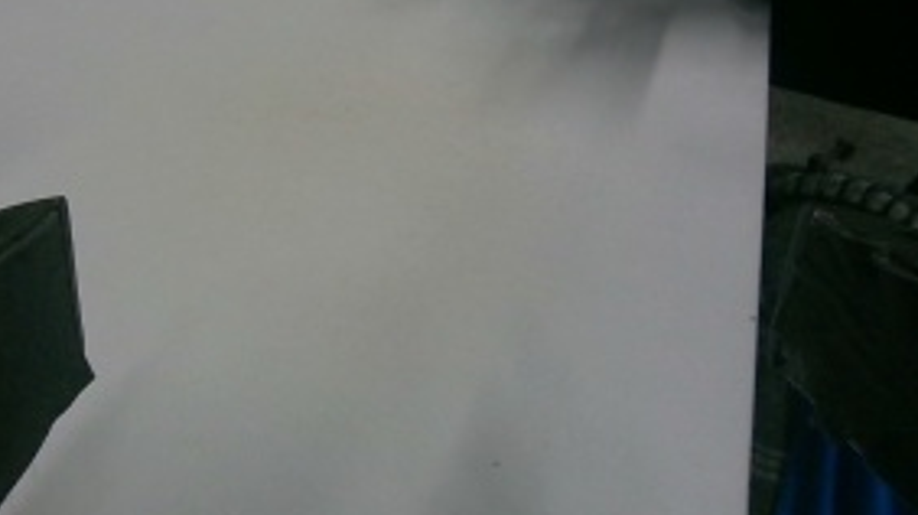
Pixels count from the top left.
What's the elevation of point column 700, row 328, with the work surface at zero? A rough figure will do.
0 cm
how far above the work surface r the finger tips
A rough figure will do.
9 cm
